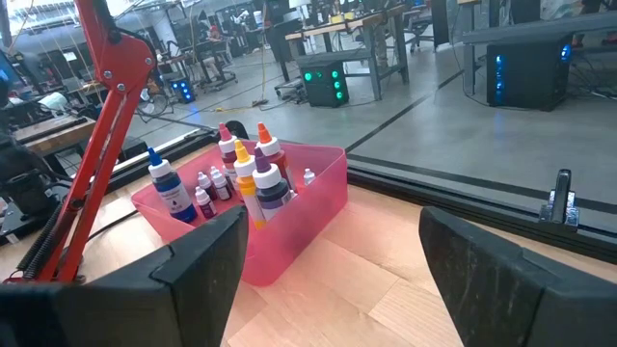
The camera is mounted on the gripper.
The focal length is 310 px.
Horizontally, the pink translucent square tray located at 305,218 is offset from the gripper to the left.
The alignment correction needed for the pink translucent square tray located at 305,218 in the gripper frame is 1.5cm to the left and 10.4cm down.
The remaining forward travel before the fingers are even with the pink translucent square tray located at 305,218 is 19.9cm.
